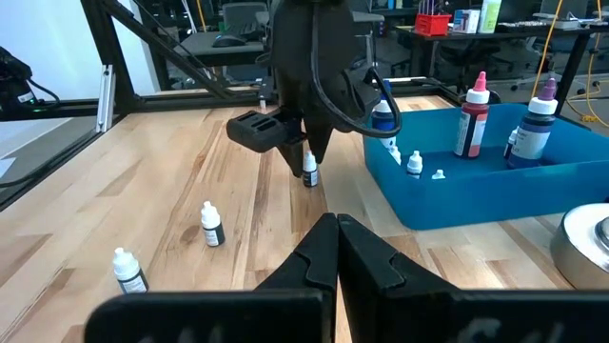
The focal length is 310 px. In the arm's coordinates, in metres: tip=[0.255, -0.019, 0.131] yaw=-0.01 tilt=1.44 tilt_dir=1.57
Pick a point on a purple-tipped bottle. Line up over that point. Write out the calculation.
Purple-tipped bottle: pixel (538, 120)
Where the gripper would land: below the picture
Offset right in the picture ≈ 0.269 m
Offset up in the picture ≈ 0.275 m
Picture right, in the arm's axes = (cos(yaw), sin(yaw)) = (cos(-0.01), sin(-0.01)) = (1.000, -0.010)
Picture up, in the arm's axes = (-sin(yaw), cos(yaw)) = (0.010, 1.000)
Move = offset right * picture right + offset up * picture up = 0.269 * (1.000, -0.010) + 0.275 * (0.010, 1.000) = (0.272, 0.272) m
Target = tip + move = (0.255, -0.019) + (0.272, 0.272) = (0.527, 0.253) m
Distance to move = sqrt(0.272^2 + 0.272^2) = 0.385 m
Lined up already (within 0.02 m)? 0.385 >= 0.02, so no
